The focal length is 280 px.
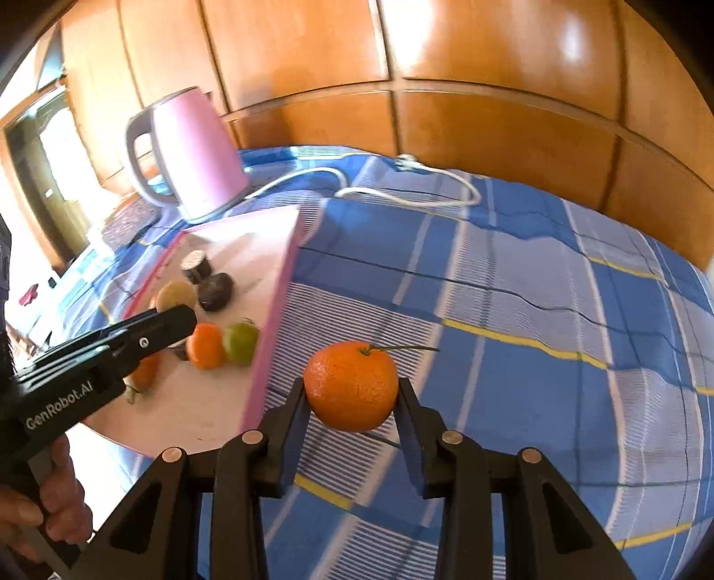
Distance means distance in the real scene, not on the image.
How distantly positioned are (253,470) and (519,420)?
16.6 centimetres

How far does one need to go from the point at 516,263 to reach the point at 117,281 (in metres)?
0.597

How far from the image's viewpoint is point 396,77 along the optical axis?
0.320 meters

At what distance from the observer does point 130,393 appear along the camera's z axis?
0.582 feet

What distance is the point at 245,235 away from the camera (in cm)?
33.8

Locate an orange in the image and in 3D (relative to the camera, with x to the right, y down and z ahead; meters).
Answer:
[350,385], at (0.000, 0.027, 0.096)

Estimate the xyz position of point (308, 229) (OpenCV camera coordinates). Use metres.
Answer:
(-0.052, -0.103, 0.330)

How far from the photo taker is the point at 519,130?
29.8 cm

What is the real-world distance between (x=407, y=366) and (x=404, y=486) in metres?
0.086

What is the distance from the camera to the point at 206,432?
0.554ft

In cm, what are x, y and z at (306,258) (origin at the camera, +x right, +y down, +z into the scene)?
(-4.7, -5.6, 28.9)

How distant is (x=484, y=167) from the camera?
1.234ft

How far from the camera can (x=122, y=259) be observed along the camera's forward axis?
0.418 m

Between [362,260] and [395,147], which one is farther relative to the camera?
[395,147]

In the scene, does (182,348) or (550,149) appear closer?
(182,348)

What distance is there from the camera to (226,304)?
25.7 centimetres

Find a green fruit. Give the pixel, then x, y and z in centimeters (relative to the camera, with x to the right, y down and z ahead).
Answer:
(240, 342), at (-8.1, 2.3, 19.1)

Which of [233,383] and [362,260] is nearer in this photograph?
[233,383]

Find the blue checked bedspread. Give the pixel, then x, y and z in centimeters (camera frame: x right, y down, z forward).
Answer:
(535, 290), at (17.6, -2.0, 21.7)

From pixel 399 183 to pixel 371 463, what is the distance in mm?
368
